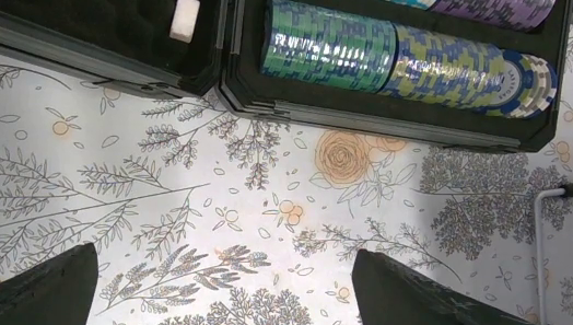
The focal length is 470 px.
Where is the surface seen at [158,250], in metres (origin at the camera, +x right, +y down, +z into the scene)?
(-0.080, 0.054, 0.281)

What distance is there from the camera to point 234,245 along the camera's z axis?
297mm

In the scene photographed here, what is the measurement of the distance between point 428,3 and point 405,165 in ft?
0.352

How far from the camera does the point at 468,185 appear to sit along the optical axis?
353mm

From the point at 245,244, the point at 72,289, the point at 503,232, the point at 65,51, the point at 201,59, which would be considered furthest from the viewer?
the point at 503,232

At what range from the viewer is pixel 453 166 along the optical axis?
0.350 m

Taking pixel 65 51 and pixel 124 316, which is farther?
pixel 124 316

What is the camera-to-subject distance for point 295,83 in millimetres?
259

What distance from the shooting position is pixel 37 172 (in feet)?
0.854

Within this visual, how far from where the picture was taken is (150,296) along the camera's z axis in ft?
0.914

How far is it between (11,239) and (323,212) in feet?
0.639

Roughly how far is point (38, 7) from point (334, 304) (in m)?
0.246

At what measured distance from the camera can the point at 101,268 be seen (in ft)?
0.885

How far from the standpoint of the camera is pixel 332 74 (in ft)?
0.841

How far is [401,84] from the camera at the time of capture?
26.7 centimetres

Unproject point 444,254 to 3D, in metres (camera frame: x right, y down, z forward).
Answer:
(0.112, 0.066, 0.346)

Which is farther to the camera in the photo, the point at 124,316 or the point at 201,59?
the point at 124,316

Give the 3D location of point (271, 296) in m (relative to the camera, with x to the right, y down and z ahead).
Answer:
(-0.010, 0.088, 0.303)

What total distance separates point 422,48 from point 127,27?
152 millimetres

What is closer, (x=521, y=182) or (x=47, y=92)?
(x=47, y=92)

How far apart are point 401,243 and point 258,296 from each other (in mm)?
108

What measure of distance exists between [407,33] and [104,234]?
206mm

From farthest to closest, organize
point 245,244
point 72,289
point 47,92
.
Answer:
point 245,244, point 47,92, point 72,289
